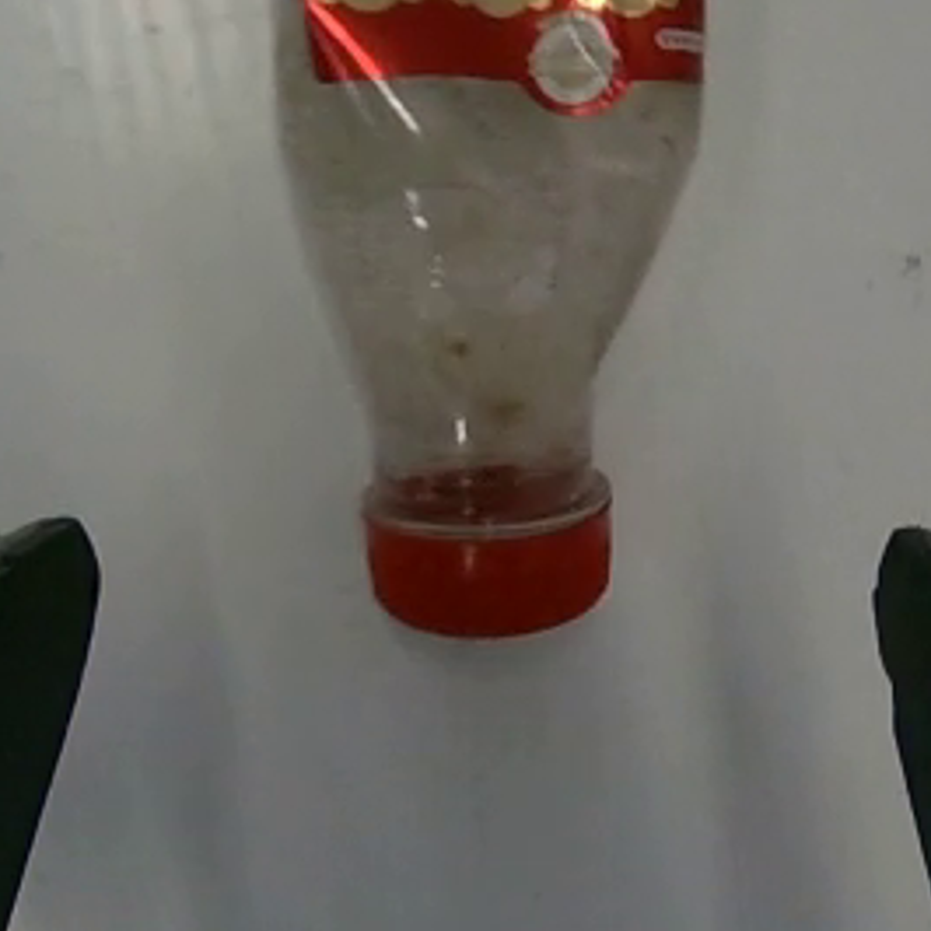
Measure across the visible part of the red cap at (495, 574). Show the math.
Real size ≈ 3.6 cm
Endpoints: (372, 580), (606, 569)
Size in the image = √((606 - 372)² + (580 - 569)²) = 234 px
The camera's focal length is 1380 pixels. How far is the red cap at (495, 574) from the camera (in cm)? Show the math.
Depth = focal length · real size / size in the image = 1380 · 3.6 / 234 = 21.2 cm
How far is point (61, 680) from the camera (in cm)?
14.1
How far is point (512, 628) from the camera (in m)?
0.208
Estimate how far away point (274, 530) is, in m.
0.236
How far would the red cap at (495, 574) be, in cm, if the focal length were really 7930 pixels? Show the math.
Depth = focal length · real size / size in the image = 7930 · 3.6 / 234 = 122.0 cm
